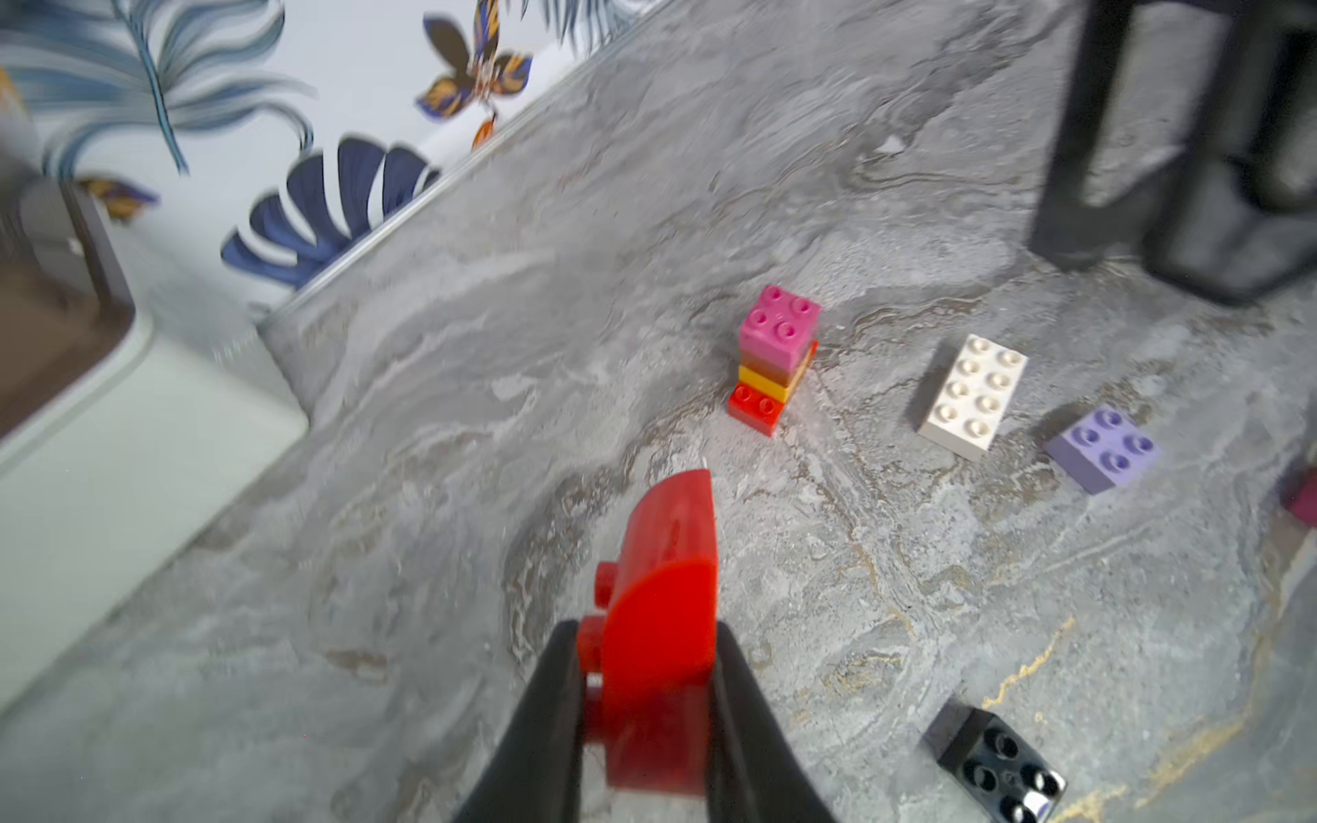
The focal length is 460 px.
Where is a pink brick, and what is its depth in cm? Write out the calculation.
Position in the image: (779, 324)
Edges: (750, 312), (810, 343)
Size in pixels = sqrt((810 - 750)^2 + (343 - 312)^2) = 68 px
Real size ≈ 3.4 cm
Distance = focal length * real size / size in pixels = 460 * 3.4 / 68 = 23.0 cm
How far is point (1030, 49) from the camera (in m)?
0.394
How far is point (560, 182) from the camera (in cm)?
42.8
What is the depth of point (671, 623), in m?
0.075
